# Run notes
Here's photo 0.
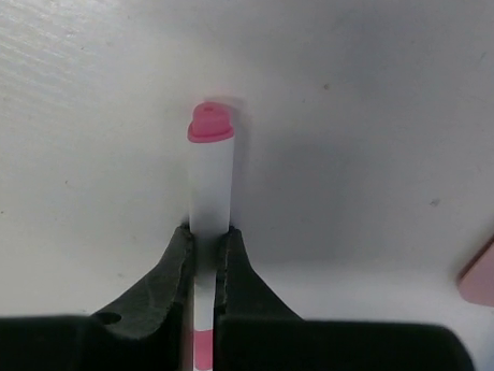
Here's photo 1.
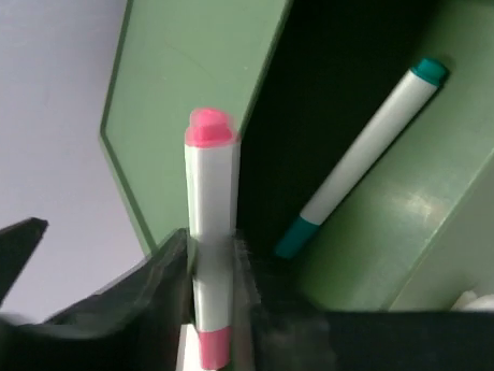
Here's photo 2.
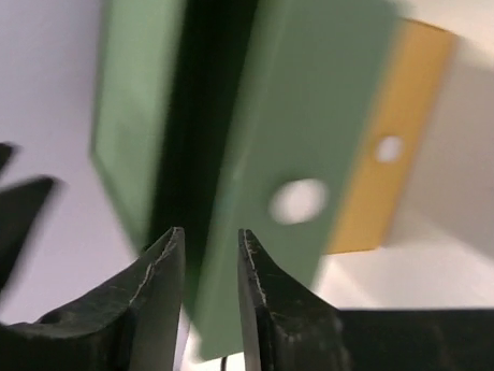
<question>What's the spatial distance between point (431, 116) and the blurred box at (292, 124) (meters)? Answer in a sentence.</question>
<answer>A straight line from point (431, 116) to the blurred box at (292, 124) would be 0.209 metres long.</answer>
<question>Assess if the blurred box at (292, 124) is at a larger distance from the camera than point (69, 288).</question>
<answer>Nope</answer>
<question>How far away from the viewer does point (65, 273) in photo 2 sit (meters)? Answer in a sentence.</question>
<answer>The depth of point (65, 273) in photo 2 is 0.571 metres.</answer>
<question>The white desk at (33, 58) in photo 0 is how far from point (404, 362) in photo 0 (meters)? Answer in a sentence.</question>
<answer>distance from point (404, 362) in photo 0 to the white desk at (33, 58) in photo 0 is roughly 0.112 metres</answer>
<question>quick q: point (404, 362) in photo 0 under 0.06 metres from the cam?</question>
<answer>Yep</answer>
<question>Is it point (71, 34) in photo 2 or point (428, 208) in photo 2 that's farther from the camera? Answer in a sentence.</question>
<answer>Of point (71, 34) in photo 2 and point (428, 208) in photo 2, the camera is farther from point (71, 34) in photo 2.</answer>
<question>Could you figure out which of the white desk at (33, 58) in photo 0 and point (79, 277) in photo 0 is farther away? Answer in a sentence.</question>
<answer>In terms of distance to the camera, between the white desk at (33, 58) in photo 0 and point (79, 277) in photo 0 the larger belongs to point (79, 277) in photo 0.</answer>
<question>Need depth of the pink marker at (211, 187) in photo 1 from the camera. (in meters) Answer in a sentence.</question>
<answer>Relative to the camera, the pink marker at (211, 187) in photo 1 sits at a depth of 0.122 metres.</answer>
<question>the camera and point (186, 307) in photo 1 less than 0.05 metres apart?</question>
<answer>Nope</answer>
